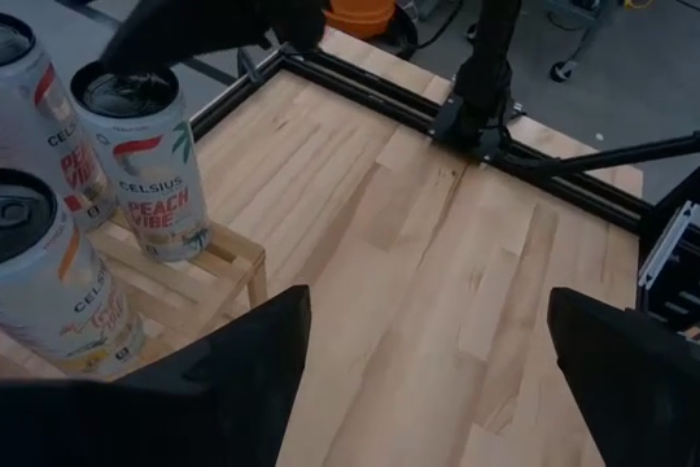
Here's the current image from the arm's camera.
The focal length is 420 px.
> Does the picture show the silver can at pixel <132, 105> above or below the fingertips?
above
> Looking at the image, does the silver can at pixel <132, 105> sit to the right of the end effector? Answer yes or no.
no
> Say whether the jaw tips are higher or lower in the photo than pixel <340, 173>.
lower
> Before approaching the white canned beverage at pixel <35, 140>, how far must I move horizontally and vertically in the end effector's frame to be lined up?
left by 0.240 meters / up by 0.023 meters
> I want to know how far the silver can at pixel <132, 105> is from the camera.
0.232 meters
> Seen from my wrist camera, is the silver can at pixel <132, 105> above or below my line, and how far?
up by 0.045 meters
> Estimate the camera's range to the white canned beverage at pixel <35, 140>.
0.262 meters
